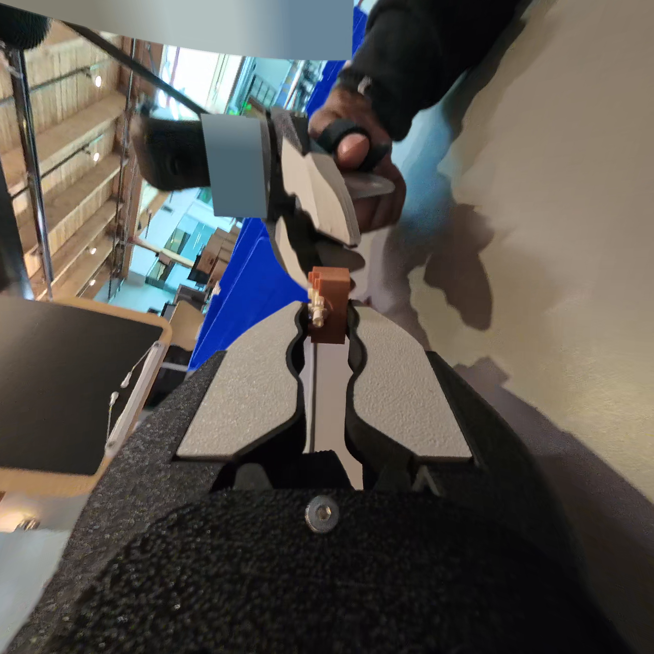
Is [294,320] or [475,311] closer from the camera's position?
[294,320]

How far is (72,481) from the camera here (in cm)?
43.2

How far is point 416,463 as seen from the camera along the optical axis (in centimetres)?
6.2

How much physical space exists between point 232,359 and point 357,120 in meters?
0.21

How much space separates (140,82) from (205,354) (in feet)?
20.98

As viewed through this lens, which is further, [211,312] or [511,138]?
[211,312]

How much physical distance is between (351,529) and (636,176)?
185 mm

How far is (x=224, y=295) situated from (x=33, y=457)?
400mm

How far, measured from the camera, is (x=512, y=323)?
144 millimetres

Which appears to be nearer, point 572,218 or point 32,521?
point 572,218

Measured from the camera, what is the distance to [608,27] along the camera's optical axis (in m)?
0.16

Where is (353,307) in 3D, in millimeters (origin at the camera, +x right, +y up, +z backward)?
(11, 9, -119)

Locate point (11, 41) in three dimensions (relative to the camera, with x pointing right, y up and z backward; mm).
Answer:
(-1215, 1098, -1056)

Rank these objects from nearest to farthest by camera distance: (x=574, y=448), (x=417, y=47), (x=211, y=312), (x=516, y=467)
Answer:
1. (x=516, y=467)
2. (x=574, y=448)
3. (x=417, y=47)
4. (x=211, y=312)

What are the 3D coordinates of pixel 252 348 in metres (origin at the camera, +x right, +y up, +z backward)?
(-0.026, -0.008, -0.094)

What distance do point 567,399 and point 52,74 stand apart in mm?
5674

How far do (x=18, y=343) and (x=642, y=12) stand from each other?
83.2cm

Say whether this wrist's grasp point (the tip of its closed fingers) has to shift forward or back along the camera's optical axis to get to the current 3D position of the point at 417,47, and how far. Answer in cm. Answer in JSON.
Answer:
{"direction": "forward", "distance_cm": 6.9}

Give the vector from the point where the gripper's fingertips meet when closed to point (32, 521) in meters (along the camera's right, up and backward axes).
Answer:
(-4.673, -3.091, -4.207)

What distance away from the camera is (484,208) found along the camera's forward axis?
0.616 feet

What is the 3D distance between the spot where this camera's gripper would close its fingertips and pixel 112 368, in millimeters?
565

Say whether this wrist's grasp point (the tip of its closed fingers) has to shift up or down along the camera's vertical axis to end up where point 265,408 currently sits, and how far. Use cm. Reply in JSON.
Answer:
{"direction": "down", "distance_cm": 3.2}

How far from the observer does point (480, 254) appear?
17.7 cm

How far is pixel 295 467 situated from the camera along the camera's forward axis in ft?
0.33

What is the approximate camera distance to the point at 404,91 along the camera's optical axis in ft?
0.72

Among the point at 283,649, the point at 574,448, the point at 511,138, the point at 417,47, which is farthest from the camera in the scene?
the point at 417,47

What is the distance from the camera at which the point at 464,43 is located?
22.3cm
